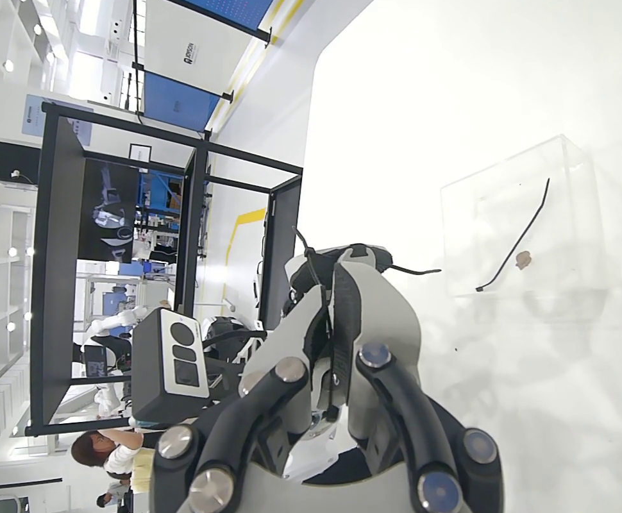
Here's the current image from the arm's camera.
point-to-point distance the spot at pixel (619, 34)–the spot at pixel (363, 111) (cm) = 31
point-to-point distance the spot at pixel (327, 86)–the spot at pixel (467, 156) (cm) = 37
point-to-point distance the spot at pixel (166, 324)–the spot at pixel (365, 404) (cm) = 16
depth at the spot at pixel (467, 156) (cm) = 28
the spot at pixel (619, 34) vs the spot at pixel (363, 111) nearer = spot at pixel (619, 34)
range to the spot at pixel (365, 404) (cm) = 8
